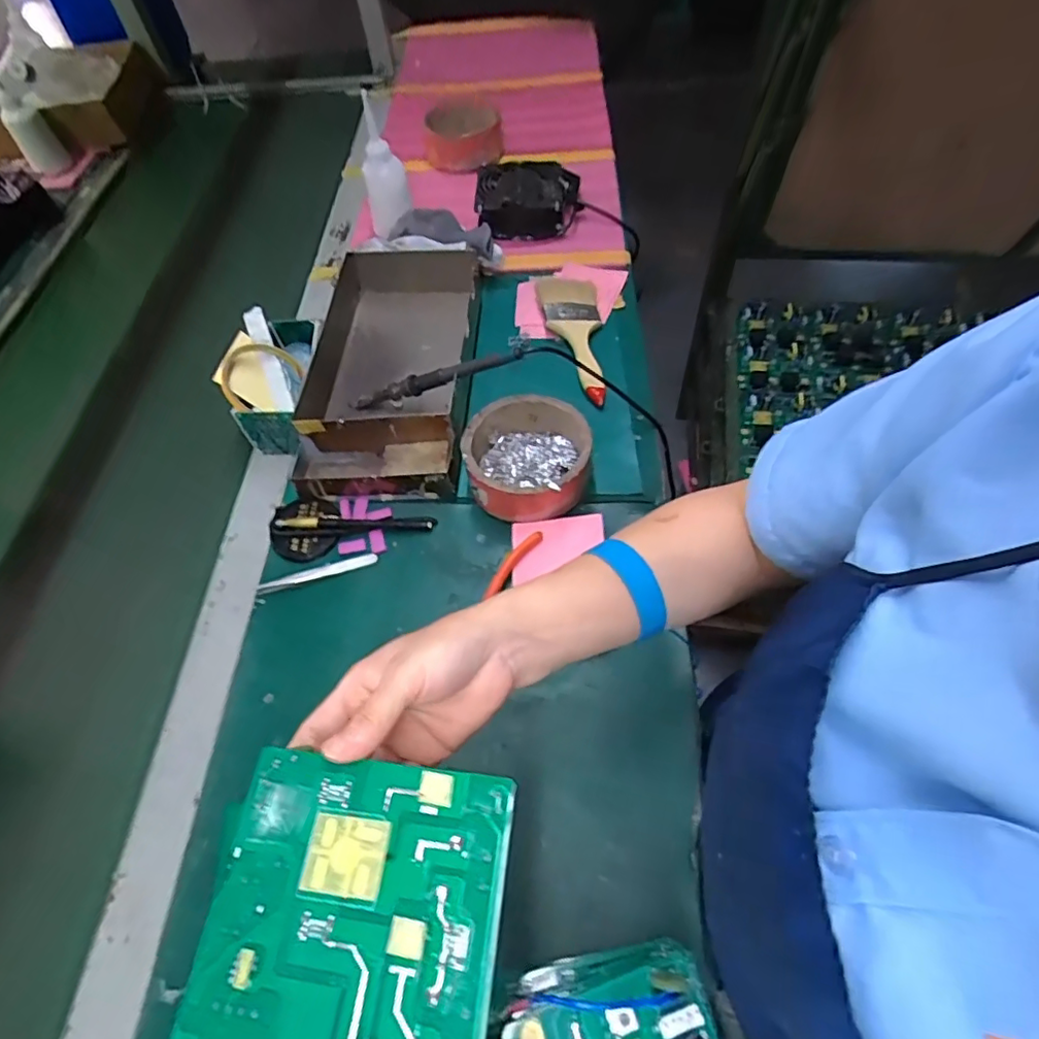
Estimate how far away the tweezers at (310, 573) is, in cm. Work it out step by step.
Edges: (257, 591), (378, 556)
Physical size across the line of sight: about 11.9 cm
Size in pixels = sqrt((378 - 257)^2 + (591 - 556)^2) = 126 px
Focal length: about 590 px
Depth = focal length * physical size / size in pixels = 590 * 11.9 / 126 = 55.7 cm
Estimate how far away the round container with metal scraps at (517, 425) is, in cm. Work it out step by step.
Edges: (461, 452), (592, 452)
Physical size across the line of sight: about 13.0 cm
Size in pixels = 592 - 461 = 131 px
Depth = focal length * physical size / size in pixels = 590 * 13.0 / 131 = 58.5 cm
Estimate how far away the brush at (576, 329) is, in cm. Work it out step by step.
Edges: (571, 278), (595, 405)
Physical size across the line of sight: about 15.3 cm
Size in pixels = sqrt((595 - 571)^2 + (405 - 278)^2) = 129 px
Depth = focal length * physical size / size in pixels = 590 * 15.3 / 129 = 70.0 cm
